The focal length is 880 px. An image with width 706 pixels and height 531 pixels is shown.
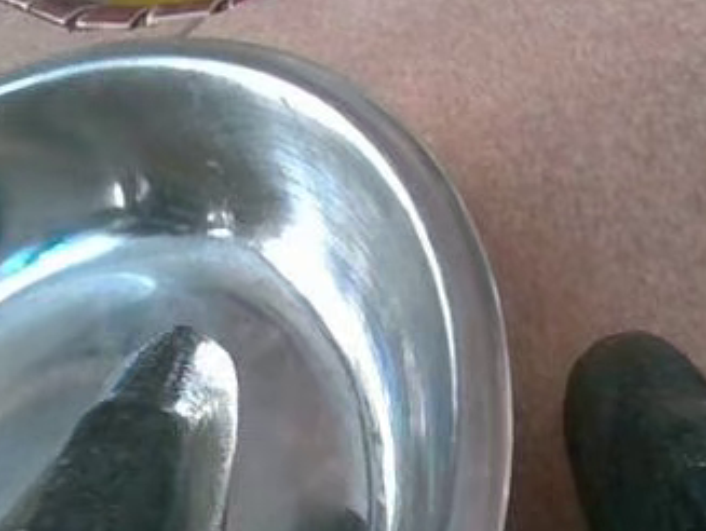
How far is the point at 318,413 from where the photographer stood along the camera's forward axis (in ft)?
0.42

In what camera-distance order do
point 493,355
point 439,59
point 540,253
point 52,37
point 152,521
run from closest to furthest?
point 152,521
point 493,355
point 540,253
point 439,59
point 52,37

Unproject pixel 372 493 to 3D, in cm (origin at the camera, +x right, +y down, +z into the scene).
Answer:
(0.3, 3.1, 11.6)

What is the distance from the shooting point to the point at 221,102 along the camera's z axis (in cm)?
13.4

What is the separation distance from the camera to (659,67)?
5.40 inches

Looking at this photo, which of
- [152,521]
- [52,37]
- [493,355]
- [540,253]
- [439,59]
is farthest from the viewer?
[52,37]

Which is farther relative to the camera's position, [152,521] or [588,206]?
[588,206]

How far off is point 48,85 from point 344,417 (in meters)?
0.07

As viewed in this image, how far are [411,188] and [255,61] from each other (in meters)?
0.04

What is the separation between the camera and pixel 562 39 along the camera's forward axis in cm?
14.9

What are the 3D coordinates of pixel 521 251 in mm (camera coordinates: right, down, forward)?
(24, -2, 126)

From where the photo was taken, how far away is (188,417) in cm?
8.5

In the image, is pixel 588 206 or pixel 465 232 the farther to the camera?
pixel 588 206

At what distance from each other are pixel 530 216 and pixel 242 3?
0.313 ft

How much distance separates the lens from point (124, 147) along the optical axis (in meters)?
0.15

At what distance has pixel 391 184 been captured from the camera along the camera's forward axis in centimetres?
11.2

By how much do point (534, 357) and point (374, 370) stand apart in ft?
0.07

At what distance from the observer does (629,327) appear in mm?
111

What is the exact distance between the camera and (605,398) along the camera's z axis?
94 millimetres

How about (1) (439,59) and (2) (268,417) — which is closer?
(2) (268,417)

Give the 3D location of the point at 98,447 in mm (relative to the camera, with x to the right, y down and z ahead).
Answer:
(-22, 16, 73)

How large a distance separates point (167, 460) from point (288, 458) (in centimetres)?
5.9

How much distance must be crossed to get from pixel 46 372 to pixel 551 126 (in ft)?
0.34
